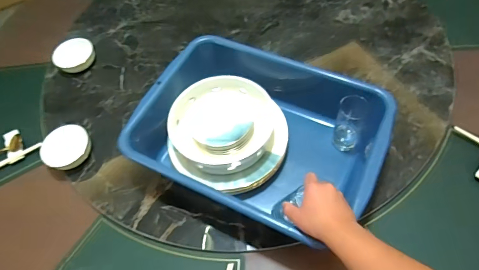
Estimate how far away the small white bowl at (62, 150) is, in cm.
87.7
